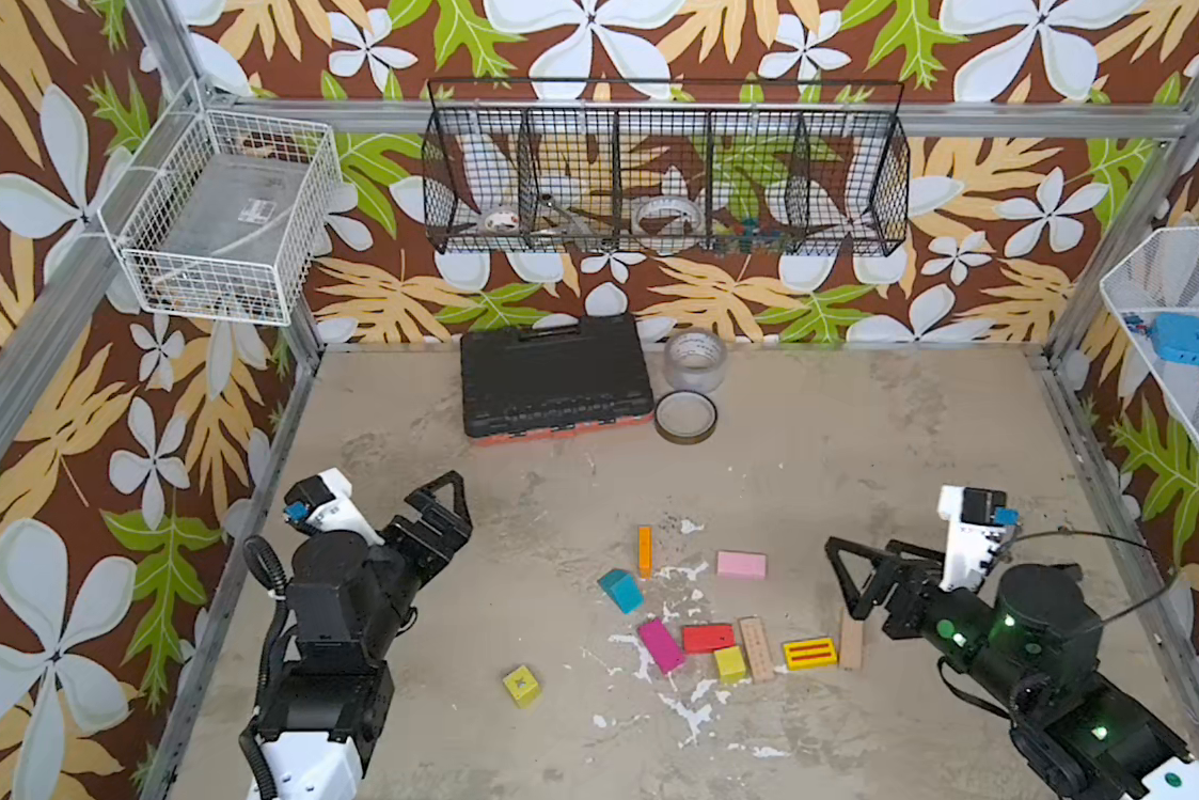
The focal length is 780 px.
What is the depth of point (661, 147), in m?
0.967
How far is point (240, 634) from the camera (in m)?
0.943
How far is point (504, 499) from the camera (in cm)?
105.3
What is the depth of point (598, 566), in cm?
99.3
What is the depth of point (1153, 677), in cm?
91.1
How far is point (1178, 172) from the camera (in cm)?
99.7
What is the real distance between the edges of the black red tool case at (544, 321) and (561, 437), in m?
0.215
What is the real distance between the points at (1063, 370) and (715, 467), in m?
0.625
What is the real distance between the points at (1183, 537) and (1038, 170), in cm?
50.2
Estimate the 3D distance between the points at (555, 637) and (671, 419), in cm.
36.4
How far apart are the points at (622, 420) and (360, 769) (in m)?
0.614
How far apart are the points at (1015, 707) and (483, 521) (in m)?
0.666
